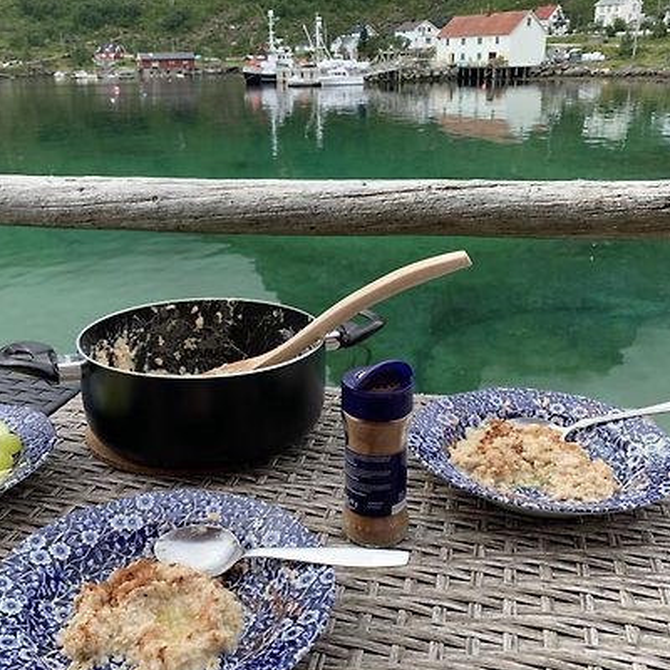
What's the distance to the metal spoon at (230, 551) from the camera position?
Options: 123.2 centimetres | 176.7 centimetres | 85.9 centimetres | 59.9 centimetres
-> 85.9 centimetres
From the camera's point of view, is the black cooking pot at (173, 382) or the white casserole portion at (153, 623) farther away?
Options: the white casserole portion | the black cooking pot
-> the black cooking pot
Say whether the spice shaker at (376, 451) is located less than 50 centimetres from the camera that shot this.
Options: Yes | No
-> No
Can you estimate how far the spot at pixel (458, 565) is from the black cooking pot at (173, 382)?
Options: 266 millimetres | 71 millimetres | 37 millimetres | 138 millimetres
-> 266 millimetres
